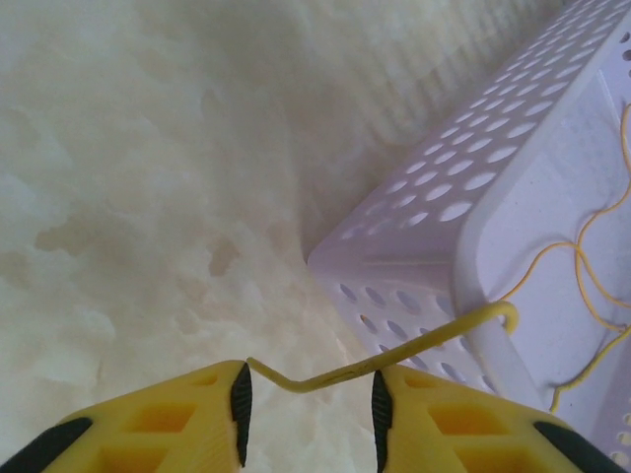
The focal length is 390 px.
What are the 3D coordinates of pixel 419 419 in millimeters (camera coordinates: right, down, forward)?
(19, 31, 66)

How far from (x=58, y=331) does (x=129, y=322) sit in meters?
0.019

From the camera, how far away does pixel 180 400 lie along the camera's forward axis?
72mm

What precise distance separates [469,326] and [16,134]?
0.428 feet

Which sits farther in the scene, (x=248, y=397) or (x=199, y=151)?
(x=199, y=151)

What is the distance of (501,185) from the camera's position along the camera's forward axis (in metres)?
0.092

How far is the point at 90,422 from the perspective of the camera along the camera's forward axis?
0.210ft

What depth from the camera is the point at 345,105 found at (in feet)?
0.568

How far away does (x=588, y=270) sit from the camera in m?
0.274

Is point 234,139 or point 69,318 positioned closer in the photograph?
point 69,318

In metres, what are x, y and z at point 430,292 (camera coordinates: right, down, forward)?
(0.029, 0.013, 0.093)

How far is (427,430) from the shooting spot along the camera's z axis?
0.204ft

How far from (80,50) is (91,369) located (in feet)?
0.322

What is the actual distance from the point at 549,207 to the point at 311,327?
0.194m

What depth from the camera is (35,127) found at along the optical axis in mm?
112

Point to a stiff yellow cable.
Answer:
(414, 349)

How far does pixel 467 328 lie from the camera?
8.1 cm

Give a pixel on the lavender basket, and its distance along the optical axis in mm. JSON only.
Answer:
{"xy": [493, 168], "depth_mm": 99}

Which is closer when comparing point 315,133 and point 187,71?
point 187,71
